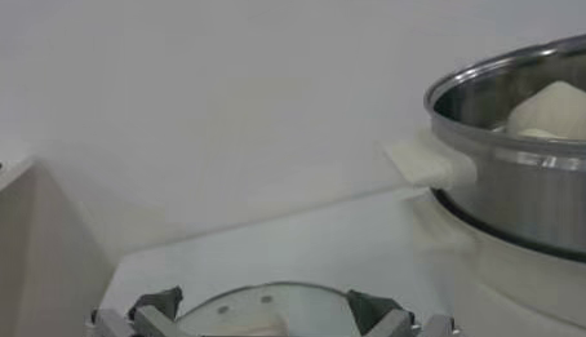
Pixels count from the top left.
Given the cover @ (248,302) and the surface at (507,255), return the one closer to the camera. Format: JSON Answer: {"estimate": "surface at (507,255)"}
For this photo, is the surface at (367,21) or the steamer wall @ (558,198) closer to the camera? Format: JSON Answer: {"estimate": "steamer wall @ (558,198)"}
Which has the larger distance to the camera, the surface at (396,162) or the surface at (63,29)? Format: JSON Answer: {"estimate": "surface at (63,29)"}
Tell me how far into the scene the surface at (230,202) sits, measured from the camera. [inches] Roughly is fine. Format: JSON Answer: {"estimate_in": 27}
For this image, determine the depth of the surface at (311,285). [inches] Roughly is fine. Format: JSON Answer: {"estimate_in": 20}
